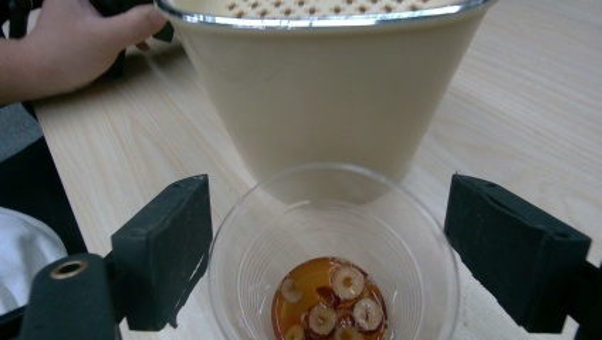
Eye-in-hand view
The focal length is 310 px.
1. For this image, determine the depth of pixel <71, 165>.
It's roughly 24.1 centimeters from the lens.
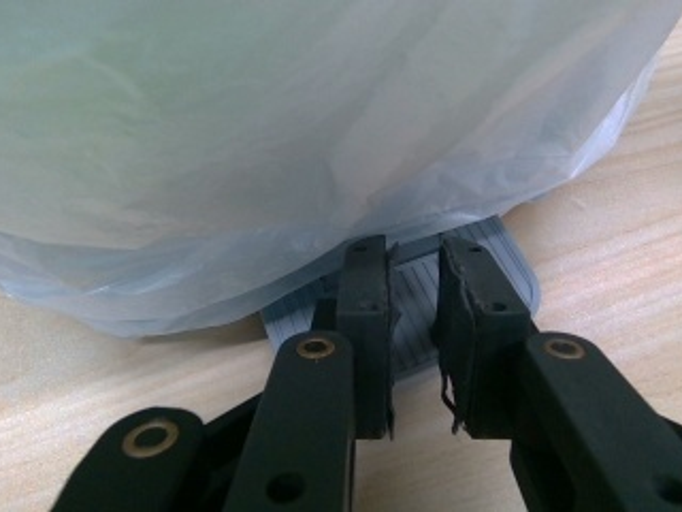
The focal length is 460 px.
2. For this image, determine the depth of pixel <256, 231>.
It's roughly 10.0 centimeters from the lens.
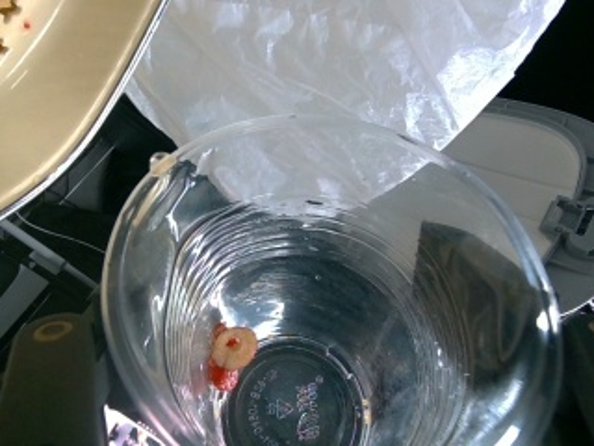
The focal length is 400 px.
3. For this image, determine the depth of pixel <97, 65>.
It's roughly 12.5 centimeters from the lens.
